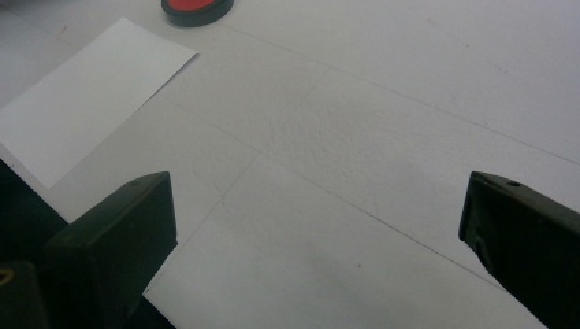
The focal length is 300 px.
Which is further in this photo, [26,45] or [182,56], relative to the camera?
[26,45]

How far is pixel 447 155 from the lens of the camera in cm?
18.5

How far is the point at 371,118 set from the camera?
0.671 feet

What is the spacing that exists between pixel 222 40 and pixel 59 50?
6.36 inches

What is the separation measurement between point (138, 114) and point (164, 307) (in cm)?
14.4

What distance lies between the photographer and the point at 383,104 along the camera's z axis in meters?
0.21

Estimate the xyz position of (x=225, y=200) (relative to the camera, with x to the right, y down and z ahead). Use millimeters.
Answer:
(-40, 23, 186)

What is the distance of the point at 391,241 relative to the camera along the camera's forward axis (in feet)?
0.54

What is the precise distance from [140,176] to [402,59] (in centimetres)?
21.1

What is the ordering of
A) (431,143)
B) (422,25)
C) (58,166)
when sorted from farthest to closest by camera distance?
(422,25) > (58,166) > (431,143)

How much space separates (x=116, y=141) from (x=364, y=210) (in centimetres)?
18.3

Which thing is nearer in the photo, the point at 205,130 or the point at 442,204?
the point at 442,204

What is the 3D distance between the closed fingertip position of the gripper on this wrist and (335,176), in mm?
77

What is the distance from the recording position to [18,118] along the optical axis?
0.24 meters

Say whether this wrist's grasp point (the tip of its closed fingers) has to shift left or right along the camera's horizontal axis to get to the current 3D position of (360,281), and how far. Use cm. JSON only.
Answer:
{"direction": "right", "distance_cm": 2.8}

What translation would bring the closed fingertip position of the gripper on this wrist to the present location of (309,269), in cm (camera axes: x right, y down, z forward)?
(0.2, 5.0, 4.8)

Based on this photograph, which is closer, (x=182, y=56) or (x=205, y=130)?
(x=205, y=130)

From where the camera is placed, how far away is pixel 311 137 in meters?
0.20

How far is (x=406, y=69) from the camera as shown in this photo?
0.733 feet

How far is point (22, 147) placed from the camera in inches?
8.96

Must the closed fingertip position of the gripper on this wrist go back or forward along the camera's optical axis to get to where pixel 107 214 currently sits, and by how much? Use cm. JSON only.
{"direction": "back", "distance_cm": 4.2}

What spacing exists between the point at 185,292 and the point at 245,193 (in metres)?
0.07

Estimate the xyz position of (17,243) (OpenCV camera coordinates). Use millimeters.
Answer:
(-180, 52, 195)

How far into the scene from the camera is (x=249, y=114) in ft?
0.72

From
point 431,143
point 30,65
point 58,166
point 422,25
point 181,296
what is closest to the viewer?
point 181,296

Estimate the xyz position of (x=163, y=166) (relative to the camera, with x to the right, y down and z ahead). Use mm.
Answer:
(-87, 2, 204)

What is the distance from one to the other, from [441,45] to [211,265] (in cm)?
23.0
